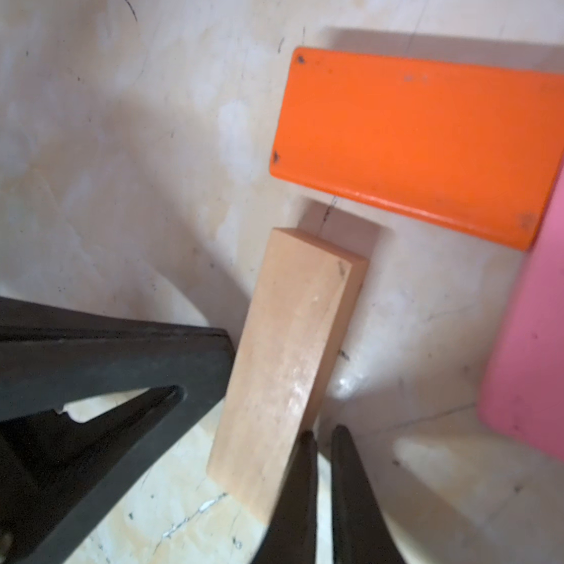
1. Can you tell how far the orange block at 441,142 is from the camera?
6.6 cm
